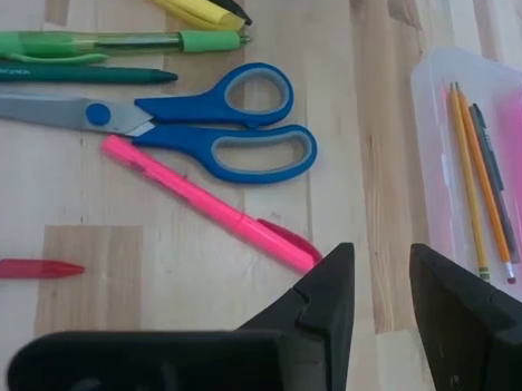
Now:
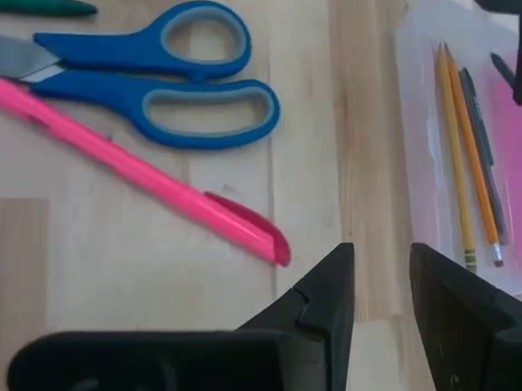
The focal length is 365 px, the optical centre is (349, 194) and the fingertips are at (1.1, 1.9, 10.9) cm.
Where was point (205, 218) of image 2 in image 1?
[257, 241]
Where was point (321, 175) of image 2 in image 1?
[351, 202]
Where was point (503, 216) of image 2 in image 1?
[514, 237]
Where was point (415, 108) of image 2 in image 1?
[430, 142]
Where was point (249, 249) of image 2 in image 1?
[291, 266]
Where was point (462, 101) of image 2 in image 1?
[472, 133]
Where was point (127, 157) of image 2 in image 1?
[199, 192]
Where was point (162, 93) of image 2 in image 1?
[225, 139]
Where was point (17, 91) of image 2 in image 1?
[123, 144]
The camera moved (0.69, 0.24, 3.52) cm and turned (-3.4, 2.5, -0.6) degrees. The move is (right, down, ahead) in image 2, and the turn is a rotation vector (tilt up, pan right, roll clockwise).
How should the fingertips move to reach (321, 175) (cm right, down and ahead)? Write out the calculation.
Match in image 1: (351, 202)
Lens distortion: small
Corrected for the turn = (351, 202) rotated by (3.4, -2.5, 0.6) degrees = (335, 180)
Shift in x = 335 - 321 = 14 px
Pixels from centre = 335 - 349 = -14 px
Depth = (focal length × move right - pixels from centre × move ahead) / shift = (365 × 0.69 - (-14) × 3.52) / 14 = (251.85 - (-49.28)) / 14 = 301.13 / 14 = 21.5 cm
Right of the camera = (x - centre x) × depth / focal length = (321 - 349) × 21.5 / 365 = -1.6 cm
Down from the camera = (y - centre y) × depth / focal length = (175 - 194) × 21.5 / 365 = -1.1 cm
Offset = (right, down, depth) - fingertips = (-1.6, -1.1, 21.5) - (1.1, 1.9, 10.9) = (-2.7, -3.0, 10.6) cm
Would closing now pinch that exact spot? no
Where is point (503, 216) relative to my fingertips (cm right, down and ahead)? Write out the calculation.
Match in image 1: (514, 237)
Lens distortion: small
Corrected for the turn = (514, 237) rotated by (3.4, -2.5, 0.6) degrees = (494, 216)
Shift in x = 494 - 503 = -9 px, too small to triangulate
Estimated depth ≈ 30.5 cm
Right of the camera = (x - centre x) × depth / focal length = (503 - 349) × 30.5 / 365 = 12.9 cm
Down from the camera = (y - centre y) × depth / focal length = (216 - 194) × 30.5 / 365 = 1.8 cm
Offset = (right, down, depth) - fingertips = (12.9, 1.8, 30.5) - (1.1, 1.9, 10.9) = (11.8, -0.1, 19.6) cm
Would closing now pinch that exact spot? no
